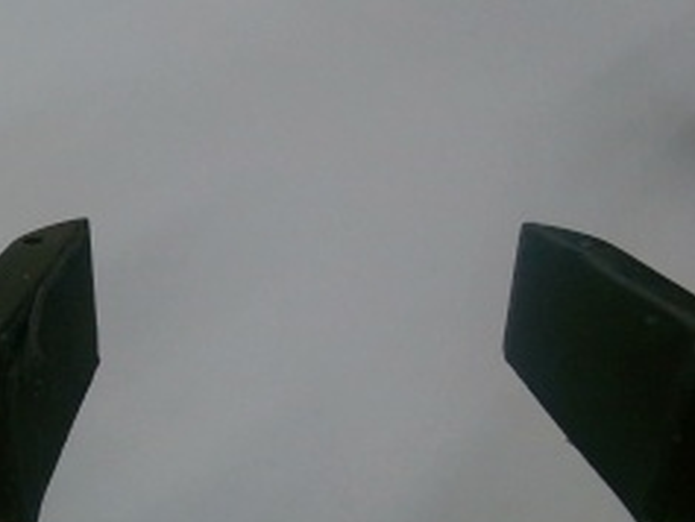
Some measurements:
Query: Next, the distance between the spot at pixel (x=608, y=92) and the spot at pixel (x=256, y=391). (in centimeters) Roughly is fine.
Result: 27 cm
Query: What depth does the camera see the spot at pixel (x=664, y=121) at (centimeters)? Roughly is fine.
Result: 39 cm
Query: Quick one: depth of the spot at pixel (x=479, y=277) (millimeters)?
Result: 286 mm
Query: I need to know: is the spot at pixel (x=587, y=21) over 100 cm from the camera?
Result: No
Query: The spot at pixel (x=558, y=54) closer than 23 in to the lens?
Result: Yes
